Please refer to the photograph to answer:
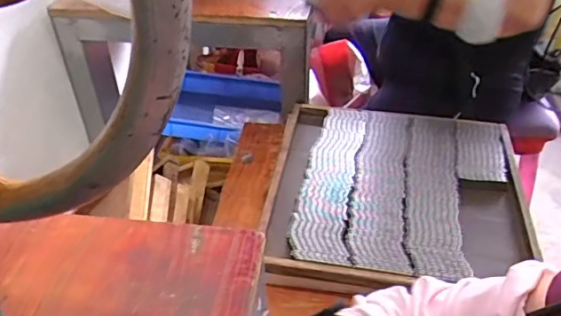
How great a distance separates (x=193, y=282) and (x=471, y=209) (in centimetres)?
48.7

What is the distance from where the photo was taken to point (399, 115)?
36.78 inches

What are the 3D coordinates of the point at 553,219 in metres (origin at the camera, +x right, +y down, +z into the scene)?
(0.777, 0.176, 1.445)

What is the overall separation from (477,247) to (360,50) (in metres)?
0.741

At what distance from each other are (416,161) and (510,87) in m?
0.322

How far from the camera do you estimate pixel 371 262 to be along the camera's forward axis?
0.689 meters

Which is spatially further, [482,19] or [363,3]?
[363,3]

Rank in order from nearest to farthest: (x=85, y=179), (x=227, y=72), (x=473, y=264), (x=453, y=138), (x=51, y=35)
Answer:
(x=85, y=179), (x=473, y=264), (x=453, y=138), (x=51, y=35), (x=227, y=72)

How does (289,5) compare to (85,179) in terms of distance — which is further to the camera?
(289,5)

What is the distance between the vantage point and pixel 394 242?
2.337ft

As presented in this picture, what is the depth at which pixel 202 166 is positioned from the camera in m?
0.911

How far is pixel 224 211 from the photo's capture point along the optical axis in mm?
850

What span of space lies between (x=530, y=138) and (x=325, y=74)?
0.531 meters

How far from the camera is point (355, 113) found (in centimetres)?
94.6

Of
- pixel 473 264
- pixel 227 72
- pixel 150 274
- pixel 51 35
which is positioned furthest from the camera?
pixel 227 72

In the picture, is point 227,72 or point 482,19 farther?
point 227,72

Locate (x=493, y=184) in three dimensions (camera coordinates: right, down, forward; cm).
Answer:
(34.2, 4.2, 81.5)

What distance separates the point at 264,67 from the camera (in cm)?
158.1

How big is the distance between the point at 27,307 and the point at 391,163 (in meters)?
0.574

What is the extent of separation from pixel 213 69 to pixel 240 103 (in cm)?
19.3

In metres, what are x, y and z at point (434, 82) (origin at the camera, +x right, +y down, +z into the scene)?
(0.305, -0.149, 1.006)

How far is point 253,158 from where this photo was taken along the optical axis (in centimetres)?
95.7

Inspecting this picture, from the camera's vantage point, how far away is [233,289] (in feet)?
1.531
